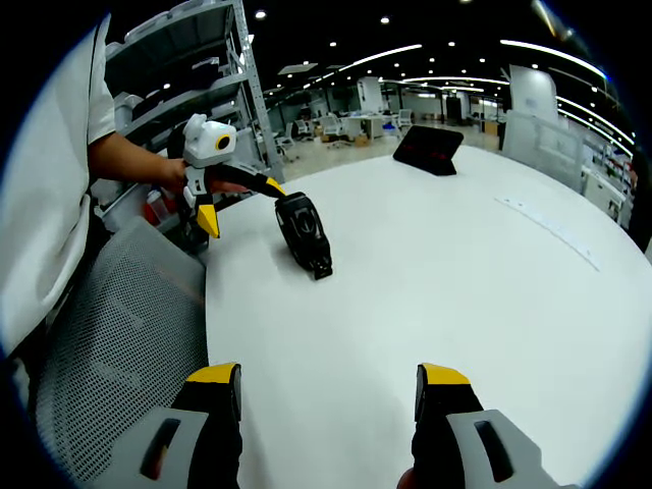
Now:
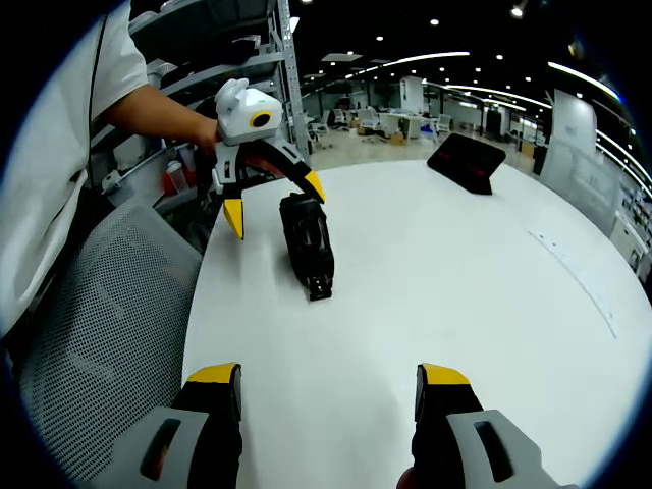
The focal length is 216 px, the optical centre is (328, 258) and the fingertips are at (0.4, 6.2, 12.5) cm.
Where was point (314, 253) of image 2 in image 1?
[311, 239]
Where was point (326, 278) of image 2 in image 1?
[325, 260]
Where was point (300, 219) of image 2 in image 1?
[296, 212]
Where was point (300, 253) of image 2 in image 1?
[299, 241]
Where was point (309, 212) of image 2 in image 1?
[302, 206]
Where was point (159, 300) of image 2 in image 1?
[174, 310]
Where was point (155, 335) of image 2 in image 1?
[175, 343]
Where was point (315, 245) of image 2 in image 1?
[312, 232]
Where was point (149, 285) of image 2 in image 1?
[162, 297]
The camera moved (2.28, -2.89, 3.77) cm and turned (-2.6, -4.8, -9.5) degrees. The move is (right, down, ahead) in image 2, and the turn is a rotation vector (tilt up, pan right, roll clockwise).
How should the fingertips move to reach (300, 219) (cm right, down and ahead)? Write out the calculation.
In image 1: (296, 212)
Lens distortion: small
Corrected for the turn = (296, 212) rotated by (2.6, 4.8, 9.5) degrees = (323, 199)
Shift in x = 323 - 300 = 23 px
Pixels from centre = 323 - 328 = -5 px
Depth = (focal length × move right - pixels from centre × move ahead) / shift = (216 × 2.28 - (-5) × 3.77) / 23 = (492.48 - (-18.85)) / 23 = 511.33 / 23 = 22.2 cm
Right of the camera = (x - centre x) × depth / focal length = (300 - 328) × 22.2 / 216 = -2.9 cm
Down from the camera = (y - centre y) × depth / focal length = (219 - 258) × 22.2 / 216 = -4.0 cm
From the fingertips = (right, down, depth) - fingertips = (-2.9, -4.0, 22.2) - (0.4, 6.2, 12.5) = (-3.3, -10.2, 9.7) cm
Between the fingers? no
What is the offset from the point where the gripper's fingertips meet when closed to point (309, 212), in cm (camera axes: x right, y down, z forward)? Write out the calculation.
In image 1: (302, 206)
Lens distortion: small
Corrected for the turn = (302, 206) rotated by (2.6, 4.8, 9.5) degrees = (330, 194)
Shift in x = 330 - 309 = 21 px
Pixels from centre = 330 - 328 = 2 px
Depth = (focal length × move right - pixels from centre × move ahead) / shift = (216 × 2.28 - 2 × 3.77) / 21 = (492.48 - 7.54) / 21 = 484.94 / 21 = 23.1 cm
Right of the camera = (x - centre x) × depth / focal length = (309 - 328) × 23.1 / 216 = -2.0 cm
Down from the camera = (y - centre y) × depth / focal length = (212 - 258) × 23.1 / 216 = -4.9 cm
From the fingertips = (right, down, depth) - fingertips = (-2.0, -4.9, 23.1) - (0.4, 6.2, 12.5) = (-2.4, -11.1, 10.6) cm
Between the fingers? no
